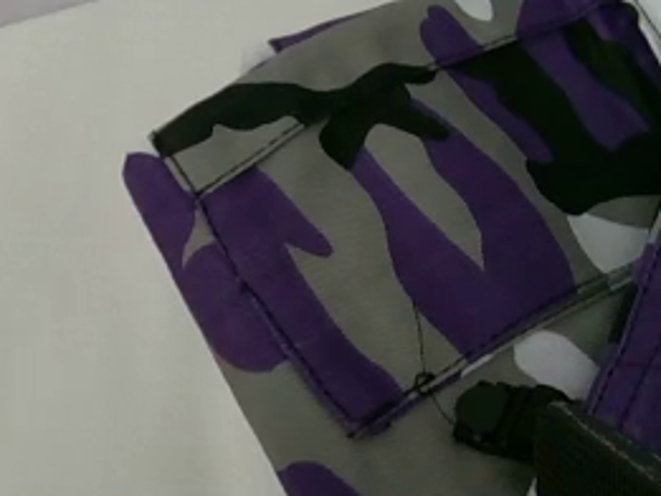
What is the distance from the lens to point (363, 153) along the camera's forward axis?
25.8cm

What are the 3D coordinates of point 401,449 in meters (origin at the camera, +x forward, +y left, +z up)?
(0.223, -0.016, -0.045)

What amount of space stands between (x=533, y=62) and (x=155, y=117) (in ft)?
0.793

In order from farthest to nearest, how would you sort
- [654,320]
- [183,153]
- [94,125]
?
[94,125] → [183,153] → [654,320]

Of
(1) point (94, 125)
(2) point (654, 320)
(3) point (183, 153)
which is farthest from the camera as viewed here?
(1) point (94, 125)

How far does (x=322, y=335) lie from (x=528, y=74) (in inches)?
4.25

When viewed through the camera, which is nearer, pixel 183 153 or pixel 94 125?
pixel 183 153

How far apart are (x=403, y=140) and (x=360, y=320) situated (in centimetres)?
5.3

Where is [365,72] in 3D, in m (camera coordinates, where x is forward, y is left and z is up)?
(0.271, -0.009, 0.047)

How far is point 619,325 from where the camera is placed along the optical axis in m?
0.232

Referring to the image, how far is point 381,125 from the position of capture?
10.34 inches

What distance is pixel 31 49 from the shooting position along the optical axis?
1.745 feet

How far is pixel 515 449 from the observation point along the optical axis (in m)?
0.217

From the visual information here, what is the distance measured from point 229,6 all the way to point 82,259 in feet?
0.485

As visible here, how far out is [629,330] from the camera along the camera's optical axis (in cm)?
21.8

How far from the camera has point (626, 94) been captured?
0.966 feet

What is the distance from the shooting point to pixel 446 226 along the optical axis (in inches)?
9.78

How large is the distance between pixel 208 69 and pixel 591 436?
38.6 cm

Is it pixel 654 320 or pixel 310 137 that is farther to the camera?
pixel 310 137

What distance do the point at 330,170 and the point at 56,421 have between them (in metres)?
0.235

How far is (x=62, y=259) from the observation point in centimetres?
46.8

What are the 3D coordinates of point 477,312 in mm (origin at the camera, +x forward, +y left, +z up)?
(237, -34, -15)
